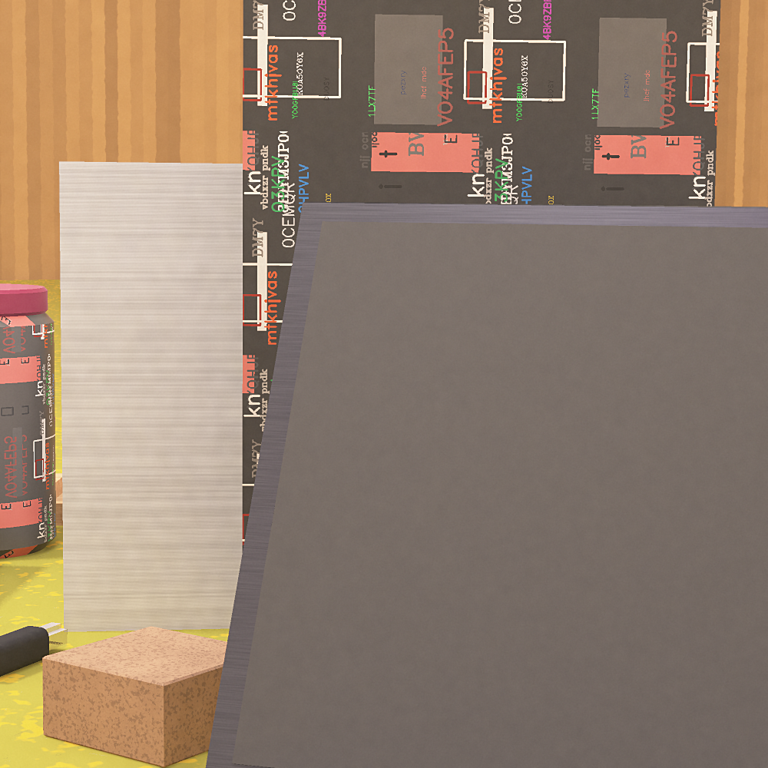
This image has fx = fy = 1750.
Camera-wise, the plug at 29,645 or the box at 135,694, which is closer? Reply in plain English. Comparing the plug at 29,645 and the box at 135,694, the smaller distance from the camera belongs to the box.
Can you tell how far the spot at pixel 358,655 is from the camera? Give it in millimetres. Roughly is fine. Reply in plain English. In camera coordinates, the spot at pixel 358,655 has a depth of 578 millimeters.
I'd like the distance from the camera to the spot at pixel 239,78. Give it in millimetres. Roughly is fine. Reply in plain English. The spot at pixel 239,78 sits 4285 millimeters from the camera.
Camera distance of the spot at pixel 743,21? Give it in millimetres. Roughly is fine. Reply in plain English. The spot at pixel 743,21 sits 5070 millimeters from the camera.
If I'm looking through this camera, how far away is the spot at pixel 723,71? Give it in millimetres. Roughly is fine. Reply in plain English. The distance from the camera to the spot at pixel 723,71 comes out to 5050 millimeters.
